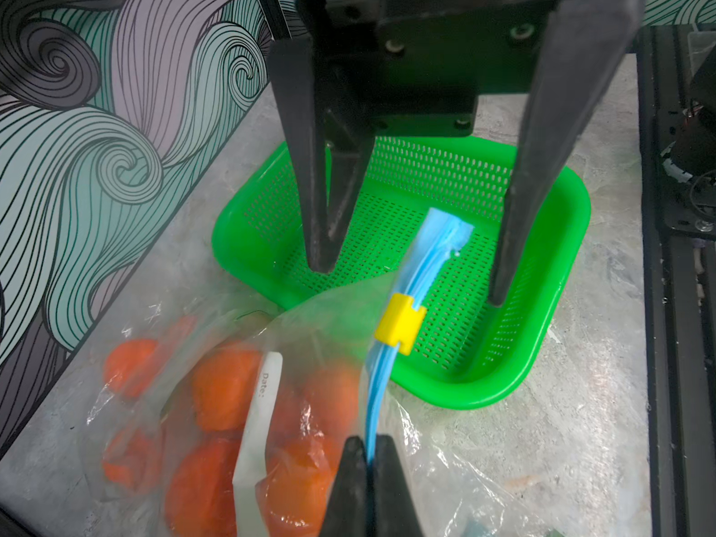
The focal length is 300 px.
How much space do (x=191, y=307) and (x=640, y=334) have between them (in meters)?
0.559

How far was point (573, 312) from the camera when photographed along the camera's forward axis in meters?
0.327

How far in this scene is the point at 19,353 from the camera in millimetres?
445

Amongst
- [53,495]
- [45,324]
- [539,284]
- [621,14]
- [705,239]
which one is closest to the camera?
[621,14]

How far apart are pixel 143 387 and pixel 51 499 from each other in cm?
19.6

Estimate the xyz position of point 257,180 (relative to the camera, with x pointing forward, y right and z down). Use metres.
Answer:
(0.415, -0.134, -0.111)

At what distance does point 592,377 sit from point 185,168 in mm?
717

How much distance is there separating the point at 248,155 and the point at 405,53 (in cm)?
57.3

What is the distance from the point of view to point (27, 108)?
1.366ft

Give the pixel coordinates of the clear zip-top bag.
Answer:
(435, 466)

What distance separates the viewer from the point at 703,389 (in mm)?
269

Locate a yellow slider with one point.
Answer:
(399, 323)

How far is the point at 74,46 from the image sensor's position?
0.447 metres

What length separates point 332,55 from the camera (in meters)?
0.116

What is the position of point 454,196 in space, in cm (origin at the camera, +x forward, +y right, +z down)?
(40.1, 12.8, -8.9)

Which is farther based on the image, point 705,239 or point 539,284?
point 705,239

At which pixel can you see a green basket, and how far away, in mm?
(526, 305), 266 mm

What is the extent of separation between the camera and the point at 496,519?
0.862 feet

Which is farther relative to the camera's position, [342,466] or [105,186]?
[105,186]

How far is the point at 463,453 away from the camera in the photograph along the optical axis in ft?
0.959
